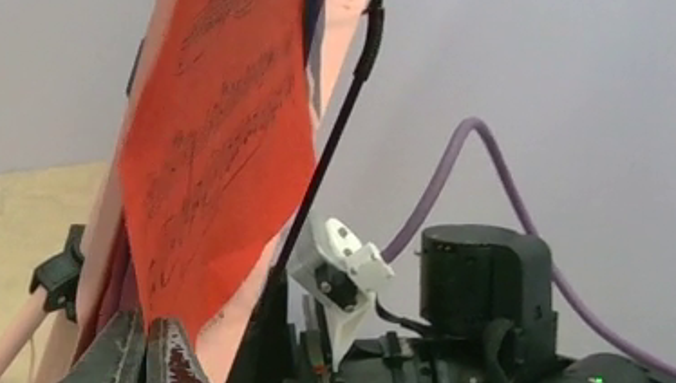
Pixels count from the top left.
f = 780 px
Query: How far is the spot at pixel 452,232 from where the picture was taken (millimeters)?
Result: 473 mm
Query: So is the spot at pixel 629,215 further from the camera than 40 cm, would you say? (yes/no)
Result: yes
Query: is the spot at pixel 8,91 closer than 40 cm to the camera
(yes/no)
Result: no
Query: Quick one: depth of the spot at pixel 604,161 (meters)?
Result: 0.720 m
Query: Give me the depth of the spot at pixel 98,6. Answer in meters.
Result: 0.855 m
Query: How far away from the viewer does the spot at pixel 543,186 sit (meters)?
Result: 0.755 m
